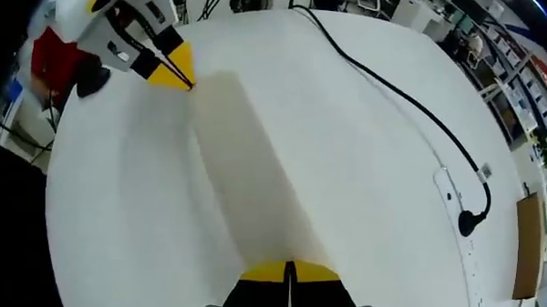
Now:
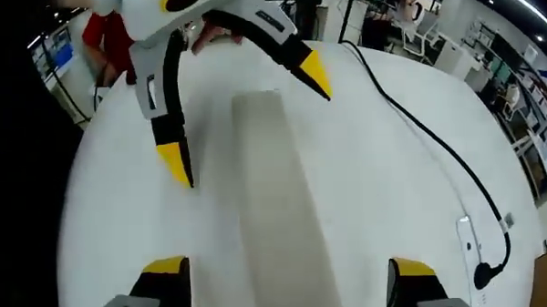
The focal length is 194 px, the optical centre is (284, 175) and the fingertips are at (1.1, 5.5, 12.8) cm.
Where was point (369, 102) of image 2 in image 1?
[329, 65]
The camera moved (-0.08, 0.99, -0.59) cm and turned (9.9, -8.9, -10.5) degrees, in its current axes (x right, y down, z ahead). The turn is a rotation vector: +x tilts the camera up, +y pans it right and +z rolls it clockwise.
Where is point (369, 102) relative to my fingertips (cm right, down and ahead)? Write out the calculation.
In image 1: (329, 65)
Lens distortion: too large to triangulate
Estimated depth ~ 25.8 cm
Right of the camera ~ 12.8 cm
Down from the camera ~ -11.1 cm
Offset = (right, down, depth) - fingertips = (12.8, -11.1, 25.8) - (1.1, 5.5, 12.8) = (11.7, -16.6, 13.0) cm
Between the fingers? no
